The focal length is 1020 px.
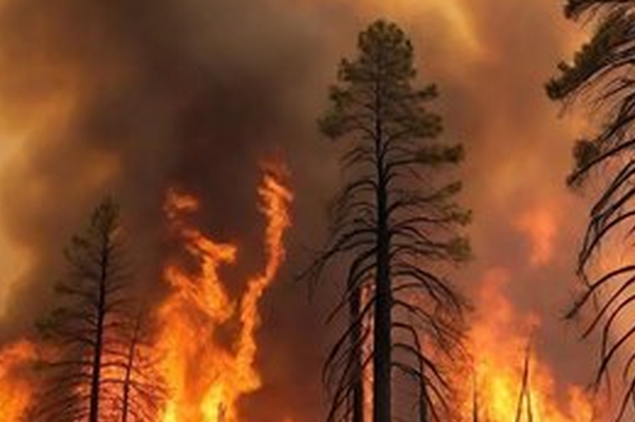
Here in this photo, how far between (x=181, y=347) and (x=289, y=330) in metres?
4.63

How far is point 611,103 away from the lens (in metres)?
20.6

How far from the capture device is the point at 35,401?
41270 mm

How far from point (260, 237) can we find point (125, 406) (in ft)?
35.1

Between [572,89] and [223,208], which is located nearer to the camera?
[572,89]

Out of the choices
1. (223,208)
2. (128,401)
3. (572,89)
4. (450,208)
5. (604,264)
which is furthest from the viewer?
(604,264)

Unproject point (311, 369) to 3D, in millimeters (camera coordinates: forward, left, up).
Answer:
(43447, 236, -6761)

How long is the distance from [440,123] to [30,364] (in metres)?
22.3

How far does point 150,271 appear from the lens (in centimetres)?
4331

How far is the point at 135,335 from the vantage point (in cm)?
3910

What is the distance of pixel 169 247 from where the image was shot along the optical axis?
43578mm

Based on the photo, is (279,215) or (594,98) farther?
(279,215)

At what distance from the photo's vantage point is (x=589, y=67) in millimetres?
19180

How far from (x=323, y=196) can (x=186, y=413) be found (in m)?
12.5

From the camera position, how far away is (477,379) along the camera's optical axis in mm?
46155

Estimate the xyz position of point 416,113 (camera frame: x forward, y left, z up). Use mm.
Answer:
(24566, -2385, 2328)

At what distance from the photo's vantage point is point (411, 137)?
24779 mm

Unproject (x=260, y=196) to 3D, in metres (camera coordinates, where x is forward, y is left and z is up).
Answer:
(45.67, 2.47, 0.61)

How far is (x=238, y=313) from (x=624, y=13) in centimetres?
2567

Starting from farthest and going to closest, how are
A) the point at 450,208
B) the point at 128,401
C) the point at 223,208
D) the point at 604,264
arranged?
the point at 604,264
the point at 223,208
the point at 128,401
the point at 450,208

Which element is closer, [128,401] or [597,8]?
[597,8]

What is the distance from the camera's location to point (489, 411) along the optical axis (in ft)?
151

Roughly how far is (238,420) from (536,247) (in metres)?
18.5
